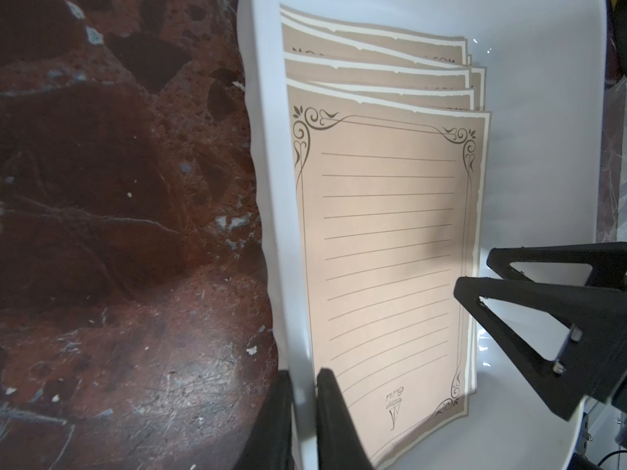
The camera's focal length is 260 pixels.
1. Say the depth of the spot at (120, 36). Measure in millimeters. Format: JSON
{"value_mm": 111}
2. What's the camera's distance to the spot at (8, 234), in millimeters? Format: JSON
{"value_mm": 99}
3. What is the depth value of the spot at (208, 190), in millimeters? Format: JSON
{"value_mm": 134}
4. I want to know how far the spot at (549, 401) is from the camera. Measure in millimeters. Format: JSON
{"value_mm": 148}
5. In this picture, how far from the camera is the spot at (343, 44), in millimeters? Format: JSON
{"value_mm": 154}
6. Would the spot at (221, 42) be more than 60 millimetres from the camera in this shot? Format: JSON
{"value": true}
